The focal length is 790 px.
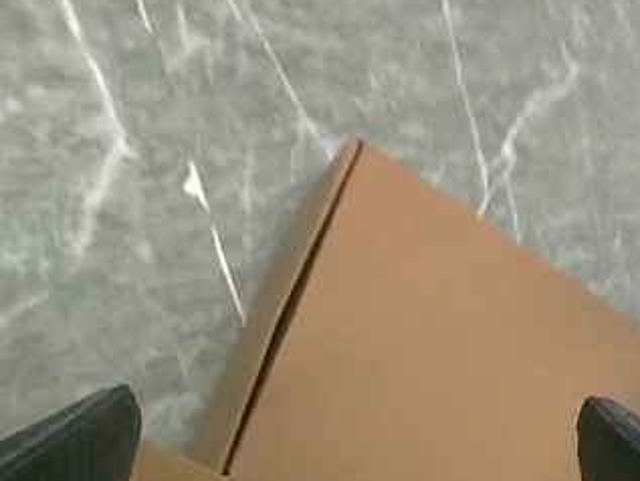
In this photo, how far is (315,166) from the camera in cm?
45.1

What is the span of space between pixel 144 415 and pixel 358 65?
26.8 centimetres

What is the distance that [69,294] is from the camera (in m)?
0.35

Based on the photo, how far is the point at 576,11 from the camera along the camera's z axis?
67.0 cm

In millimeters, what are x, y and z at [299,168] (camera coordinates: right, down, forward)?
(-10, -39, 445)

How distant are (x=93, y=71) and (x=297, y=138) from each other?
0.11 meters

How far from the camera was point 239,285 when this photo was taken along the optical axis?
0.39 m

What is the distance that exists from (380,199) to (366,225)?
0.75 inches

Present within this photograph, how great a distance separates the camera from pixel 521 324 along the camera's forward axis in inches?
14.71

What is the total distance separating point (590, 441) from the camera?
0.14 metres

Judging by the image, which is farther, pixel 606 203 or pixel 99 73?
pixel 606 203

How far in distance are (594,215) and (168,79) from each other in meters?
0.30

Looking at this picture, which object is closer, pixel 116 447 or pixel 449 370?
pixel 116 447

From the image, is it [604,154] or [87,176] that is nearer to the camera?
[87,176]

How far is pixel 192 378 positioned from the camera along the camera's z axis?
358 millimetres

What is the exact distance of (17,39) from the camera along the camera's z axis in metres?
0.40

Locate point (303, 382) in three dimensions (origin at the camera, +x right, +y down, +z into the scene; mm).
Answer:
(-6, 55, 303)

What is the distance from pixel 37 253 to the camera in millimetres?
354

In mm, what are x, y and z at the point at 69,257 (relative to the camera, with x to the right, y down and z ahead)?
(-110, 8, 360)

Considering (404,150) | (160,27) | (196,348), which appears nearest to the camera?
(196,348)

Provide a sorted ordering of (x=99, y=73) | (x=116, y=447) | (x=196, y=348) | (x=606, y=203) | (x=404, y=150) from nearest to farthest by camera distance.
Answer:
(x=116, y=447)
(x=196, y=348)
(x=99, y=73)
(x=404, y=150)
(x=606, y=203)

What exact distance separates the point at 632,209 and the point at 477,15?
0.18 m

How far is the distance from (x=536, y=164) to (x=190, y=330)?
11.41 inches
